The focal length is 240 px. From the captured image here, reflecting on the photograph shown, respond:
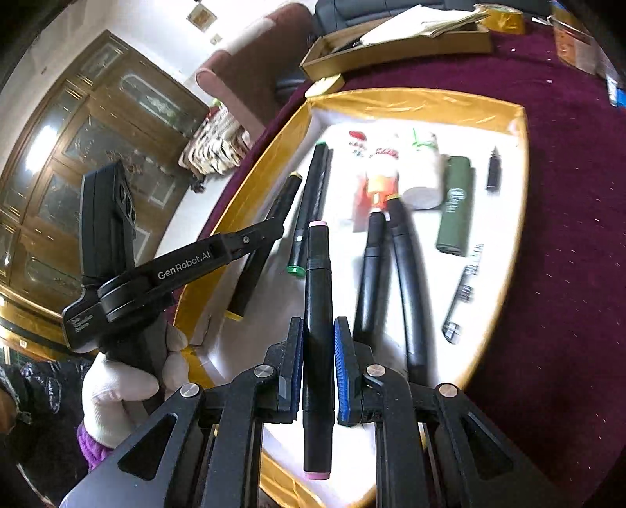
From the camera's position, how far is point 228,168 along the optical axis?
5.524ft

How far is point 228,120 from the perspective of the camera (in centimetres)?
128.1

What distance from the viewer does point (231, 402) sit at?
0.202 feet

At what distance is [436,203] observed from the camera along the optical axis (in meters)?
0.130

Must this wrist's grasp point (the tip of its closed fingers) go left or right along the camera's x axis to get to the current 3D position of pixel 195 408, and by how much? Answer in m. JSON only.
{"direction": "left", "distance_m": 0.037}

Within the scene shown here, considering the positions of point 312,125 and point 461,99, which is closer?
point 461,99

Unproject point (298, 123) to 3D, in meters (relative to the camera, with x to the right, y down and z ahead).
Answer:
(-0.016, -0.144, 0.214)

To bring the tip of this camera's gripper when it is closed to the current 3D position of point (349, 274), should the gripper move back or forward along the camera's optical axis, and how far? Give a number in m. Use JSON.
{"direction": "forward", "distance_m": 0.024}

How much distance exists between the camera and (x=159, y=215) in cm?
236.3

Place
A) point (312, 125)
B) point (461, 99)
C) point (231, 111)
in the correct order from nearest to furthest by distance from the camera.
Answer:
1. point (461, 99)
2. point (312, 125)
3. point (231, 111)

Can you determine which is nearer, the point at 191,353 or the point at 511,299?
the point at 511,299

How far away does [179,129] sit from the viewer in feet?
7.390

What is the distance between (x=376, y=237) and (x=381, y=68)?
0.272 m

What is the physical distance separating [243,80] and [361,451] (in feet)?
4.534

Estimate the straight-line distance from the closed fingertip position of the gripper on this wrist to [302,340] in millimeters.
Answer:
28

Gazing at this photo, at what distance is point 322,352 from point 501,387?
100 mm

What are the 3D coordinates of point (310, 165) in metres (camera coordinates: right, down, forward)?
(-0.003, -0.087, 0.199)

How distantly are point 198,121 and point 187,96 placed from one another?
396 mm

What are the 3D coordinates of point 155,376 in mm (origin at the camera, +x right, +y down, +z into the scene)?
(-89, 63, 102)

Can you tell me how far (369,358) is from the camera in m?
0.091

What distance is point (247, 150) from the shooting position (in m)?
1.393

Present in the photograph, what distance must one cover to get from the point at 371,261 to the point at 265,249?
0.077m

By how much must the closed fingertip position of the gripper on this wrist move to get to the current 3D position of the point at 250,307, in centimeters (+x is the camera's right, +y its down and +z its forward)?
(-5.3, -0.1, 6.0)

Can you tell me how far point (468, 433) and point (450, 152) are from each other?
17.3cm

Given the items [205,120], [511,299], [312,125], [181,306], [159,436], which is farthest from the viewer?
[205,120]

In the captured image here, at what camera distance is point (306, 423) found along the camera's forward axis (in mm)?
91
